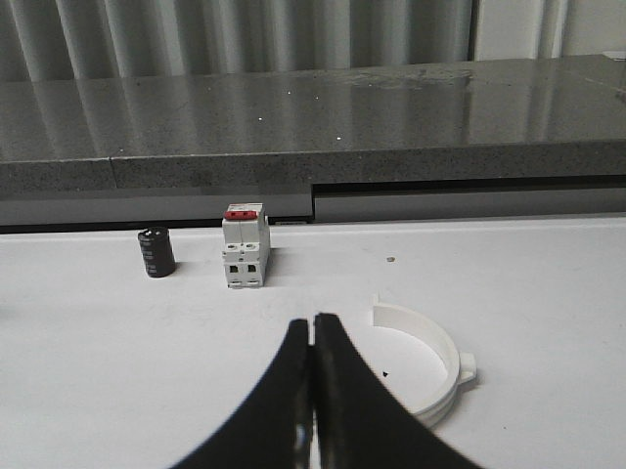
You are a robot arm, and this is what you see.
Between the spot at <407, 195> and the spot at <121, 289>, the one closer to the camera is the spot at <121, 289>.
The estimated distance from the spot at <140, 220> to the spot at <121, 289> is 0.139 meters.
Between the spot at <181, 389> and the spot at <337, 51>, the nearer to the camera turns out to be the spot at <181, 389>.
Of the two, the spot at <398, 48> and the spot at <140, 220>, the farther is the spot at <398, 48>.
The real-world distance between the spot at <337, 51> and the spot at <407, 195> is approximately 0.594 meters.
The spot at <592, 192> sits 0.567 meters from the camera.
